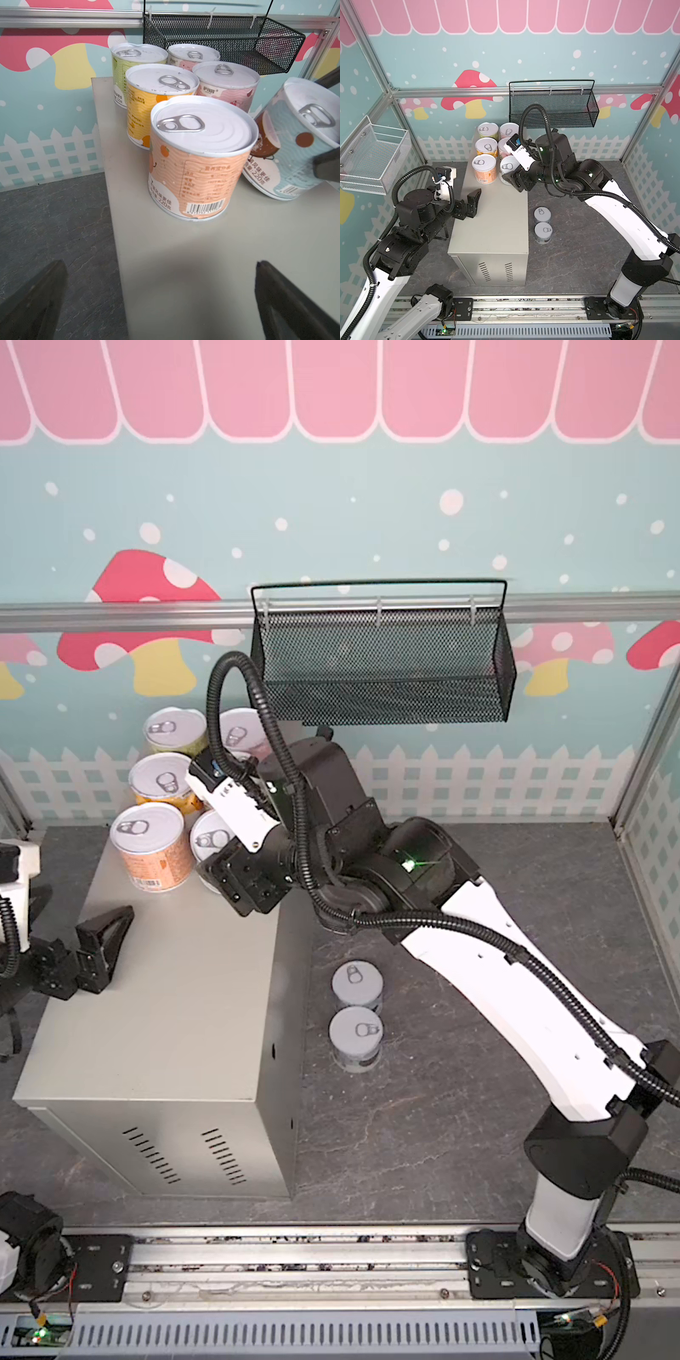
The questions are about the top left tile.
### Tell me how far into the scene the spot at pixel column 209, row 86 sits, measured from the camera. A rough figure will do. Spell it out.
Twenty centimetres.

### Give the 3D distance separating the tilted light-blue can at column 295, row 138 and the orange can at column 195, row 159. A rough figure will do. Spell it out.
Seven centimetres.

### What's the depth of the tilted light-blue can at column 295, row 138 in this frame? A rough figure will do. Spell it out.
Thirteen centimetres.

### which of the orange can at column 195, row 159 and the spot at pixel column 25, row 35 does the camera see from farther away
The spot at pixel column 25, row 35.

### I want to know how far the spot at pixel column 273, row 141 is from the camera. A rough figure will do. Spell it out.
Fifteen centimetres.

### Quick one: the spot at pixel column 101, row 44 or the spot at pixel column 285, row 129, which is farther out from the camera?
The spot at pixel column 101, row 44.

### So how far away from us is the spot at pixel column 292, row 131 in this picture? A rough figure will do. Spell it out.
Thirteen centimetres.

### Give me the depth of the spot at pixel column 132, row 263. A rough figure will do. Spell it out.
Twelve centimetres.

